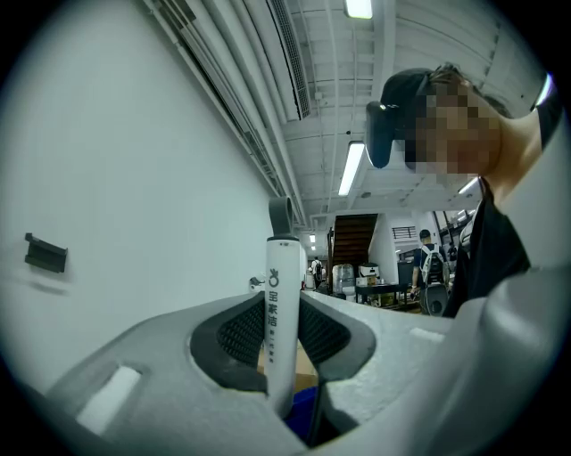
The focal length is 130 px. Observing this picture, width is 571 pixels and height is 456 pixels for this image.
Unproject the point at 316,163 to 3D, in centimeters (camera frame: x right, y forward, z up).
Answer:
(59.0, 219.5, 107.8)

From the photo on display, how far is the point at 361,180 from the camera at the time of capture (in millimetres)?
2188

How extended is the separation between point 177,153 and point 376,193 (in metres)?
3.794

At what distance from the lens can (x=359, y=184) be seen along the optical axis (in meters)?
2.313

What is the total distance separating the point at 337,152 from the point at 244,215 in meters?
1.726

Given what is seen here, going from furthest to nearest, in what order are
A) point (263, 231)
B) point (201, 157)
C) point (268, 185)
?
point (268, 185), point (263, 231), point (201, 157)

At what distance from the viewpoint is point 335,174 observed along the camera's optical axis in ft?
7.904

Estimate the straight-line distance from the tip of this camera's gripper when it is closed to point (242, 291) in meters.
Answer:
1.518

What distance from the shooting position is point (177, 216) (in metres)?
0.745

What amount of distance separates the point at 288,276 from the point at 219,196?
1.253 meters

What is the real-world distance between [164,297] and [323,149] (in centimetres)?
244.3

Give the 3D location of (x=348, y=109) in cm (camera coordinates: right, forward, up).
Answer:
(80.3, 124.1, 141.6)

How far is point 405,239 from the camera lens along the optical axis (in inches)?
130.99

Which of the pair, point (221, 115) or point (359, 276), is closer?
point (221, 115)

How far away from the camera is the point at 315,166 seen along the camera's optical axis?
7.507ft

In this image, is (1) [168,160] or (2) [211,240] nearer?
(1) [168,160]

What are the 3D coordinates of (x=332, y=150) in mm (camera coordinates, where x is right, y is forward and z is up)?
(783, 1887, 1180)

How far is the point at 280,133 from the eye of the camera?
1.328m

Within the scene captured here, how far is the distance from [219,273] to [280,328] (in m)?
1.199

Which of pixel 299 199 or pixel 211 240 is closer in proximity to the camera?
pixel 211 240

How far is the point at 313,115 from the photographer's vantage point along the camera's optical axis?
1384 mm

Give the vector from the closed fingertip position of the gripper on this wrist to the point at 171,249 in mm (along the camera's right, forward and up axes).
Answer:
(-683, 573, -99)

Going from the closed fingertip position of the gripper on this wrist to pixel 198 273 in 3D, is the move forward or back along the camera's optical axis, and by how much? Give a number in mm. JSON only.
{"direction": "forward", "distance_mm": 758}

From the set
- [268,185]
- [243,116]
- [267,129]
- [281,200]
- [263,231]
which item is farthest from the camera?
[268,185]

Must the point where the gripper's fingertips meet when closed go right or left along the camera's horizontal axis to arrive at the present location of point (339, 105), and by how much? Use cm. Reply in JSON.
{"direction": "right", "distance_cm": 67.1}

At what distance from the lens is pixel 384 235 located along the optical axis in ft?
10.986

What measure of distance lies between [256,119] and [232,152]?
0.448 meters
